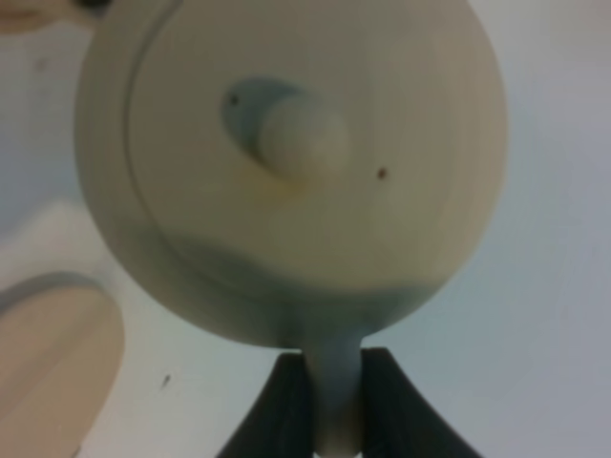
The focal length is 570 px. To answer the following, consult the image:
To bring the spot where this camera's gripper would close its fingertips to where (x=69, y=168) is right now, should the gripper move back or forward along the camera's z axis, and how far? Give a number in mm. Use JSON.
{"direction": "forward", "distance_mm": 90}

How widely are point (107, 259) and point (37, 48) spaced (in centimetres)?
10.2

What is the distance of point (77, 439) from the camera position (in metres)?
0.275

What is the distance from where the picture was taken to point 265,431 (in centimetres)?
8.6

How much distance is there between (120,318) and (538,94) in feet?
1.103

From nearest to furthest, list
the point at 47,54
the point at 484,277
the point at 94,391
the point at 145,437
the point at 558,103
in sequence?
the point at 47,54
the point at 94,391
the point at 145,437
the point at 558,103
the point at 484,277

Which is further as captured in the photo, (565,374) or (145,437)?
(565,374)

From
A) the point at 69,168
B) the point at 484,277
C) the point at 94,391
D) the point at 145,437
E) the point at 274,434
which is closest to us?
the point at 274,434

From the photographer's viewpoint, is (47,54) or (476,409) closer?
(47,54)

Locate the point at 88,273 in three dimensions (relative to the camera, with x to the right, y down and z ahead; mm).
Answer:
(-91, 17, 245)

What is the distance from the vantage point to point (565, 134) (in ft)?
1.421

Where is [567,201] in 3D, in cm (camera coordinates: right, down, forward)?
(20.6, -2.4, 45.3)

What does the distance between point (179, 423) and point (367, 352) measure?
332 millimetres

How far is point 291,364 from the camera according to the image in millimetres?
108

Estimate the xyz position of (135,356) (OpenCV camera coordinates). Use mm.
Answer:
(-91, 67, 312)

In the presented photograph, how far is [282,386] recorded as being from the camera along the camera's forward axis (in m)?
0.099

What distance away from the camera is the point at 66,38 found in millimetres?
185

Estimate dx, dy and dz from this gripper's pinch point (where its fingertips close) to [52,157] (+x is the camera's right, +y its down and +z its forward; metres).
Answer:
(-0.091, -0.057, 0.081)

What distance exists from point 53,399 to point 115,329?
37 mm

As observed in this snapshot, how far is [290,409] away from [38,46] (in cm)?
14.3

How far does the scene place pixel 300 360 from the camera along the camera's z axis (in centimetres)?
11.0

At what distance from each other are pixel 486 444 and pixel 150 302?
1.318 ft

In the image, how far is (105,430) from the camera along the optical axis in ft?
1.038

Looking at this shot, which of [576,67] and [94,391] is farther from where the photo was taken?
[576,67]

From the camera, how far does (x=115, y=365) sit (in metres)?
0.274

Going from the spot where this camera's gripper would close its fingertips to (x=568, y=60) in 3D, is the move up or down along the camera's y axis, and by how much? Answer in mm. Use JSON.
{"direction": "up", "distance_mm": 151}

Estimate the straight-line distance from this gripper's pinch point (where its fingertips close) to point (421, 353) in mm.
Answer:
455
